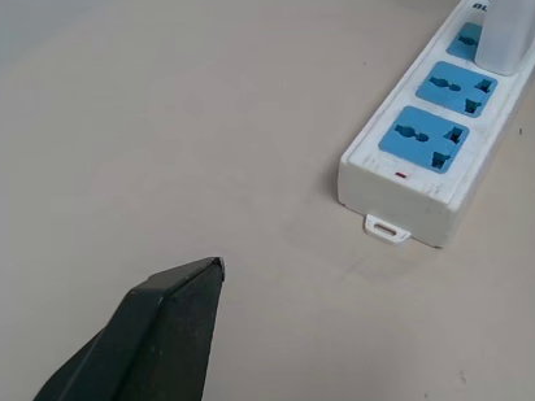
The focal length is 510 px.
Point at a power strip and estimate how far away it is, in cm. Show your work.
Location: (412, 166)
Endpoints: (395, 86), (499, 140)
Size in pixels = √((499 − 395)² + (140 − 86)²) = 117 px
True size ≈ 5.7 cm
Depth = focal length × true size / size in pixels = 510 × 5.7 / 117 = 24.8 cm
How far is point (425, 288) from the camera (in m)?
0.23
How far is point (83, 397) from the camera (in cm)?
6.0
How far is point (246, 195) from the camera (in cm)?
25.2
